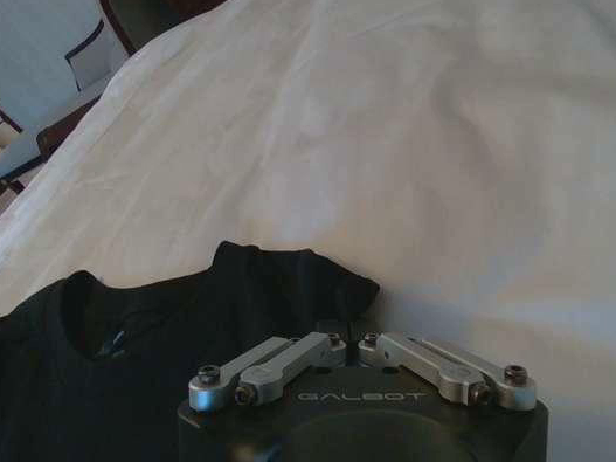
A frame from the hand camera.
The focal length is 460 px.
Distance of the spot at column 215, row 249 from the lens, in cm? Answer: 33cm
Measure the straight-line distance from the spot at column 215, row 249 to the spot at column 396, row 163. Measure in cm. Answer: 14cm
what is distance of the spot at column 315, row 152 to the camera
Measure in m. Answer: 0.34m
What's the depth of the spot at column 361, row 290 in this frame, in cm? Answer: 23cm
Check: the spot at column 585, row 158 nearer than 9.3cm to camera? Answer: No
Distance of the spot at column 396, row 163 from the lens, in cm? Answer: 29cm
